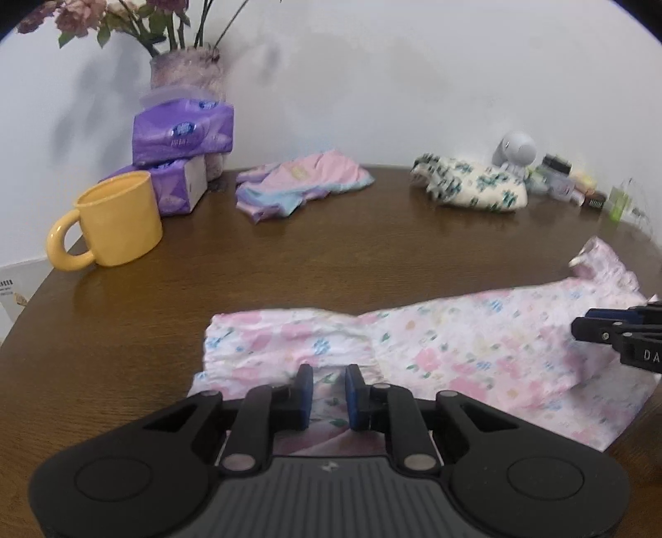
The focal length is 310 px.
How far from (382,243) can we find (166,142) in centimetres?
28.8

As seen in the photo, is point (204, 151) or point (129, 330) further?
point (204, 151)

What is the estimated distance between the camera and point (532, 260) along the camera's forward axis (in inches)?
12.48

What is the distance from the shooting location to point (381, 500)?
4.8 centimetres

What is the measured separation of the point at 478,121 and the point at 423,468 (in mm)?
731

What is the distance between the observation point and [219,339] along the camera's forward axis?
0.16m

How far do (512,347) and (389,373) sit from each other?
0.10 metres

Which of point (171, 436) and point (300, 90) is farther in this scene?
point (300, 90)

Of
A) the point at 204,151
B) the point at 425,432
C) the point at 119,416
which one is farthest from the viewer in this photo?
the point at 204,151

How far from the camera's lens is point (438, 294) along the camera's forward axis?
9.98 inches

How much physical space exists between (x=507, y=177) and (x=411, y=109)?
24.6 centimetres

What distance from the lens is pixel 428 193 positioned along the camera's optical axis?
1.513ft

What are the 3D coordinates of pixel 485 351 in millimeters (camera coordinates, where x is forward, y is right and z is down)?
(183, 102, 34)

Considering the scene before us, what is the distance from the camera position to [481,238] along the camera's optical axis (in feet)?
1.14

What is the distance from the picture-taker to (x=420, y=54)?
0.45 metres

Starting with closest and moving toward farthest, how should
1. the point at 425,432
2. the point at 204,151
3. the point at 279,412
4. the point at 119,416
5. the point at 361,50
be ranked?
the point at 425,432 < the point at 279,412 < the point at 119,416 < the point at 204,151 < the point at 361,50

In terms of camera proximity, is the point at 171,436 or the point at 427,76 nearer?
the point at 171,436

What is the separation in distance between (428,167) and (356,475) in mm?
490

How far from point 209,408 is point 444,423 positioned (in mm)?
69

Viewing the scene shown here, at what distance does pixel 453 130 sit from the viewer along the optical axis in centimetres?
56.3

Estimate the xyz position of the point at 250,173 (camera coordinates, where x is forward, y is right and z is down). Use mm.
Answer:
(459, -130, -206)

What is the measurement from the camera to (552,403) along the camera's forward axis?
0.16 metres

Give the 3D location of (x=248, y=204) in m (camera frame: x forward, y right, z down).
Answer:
(0.376, -0.108, -0.124)
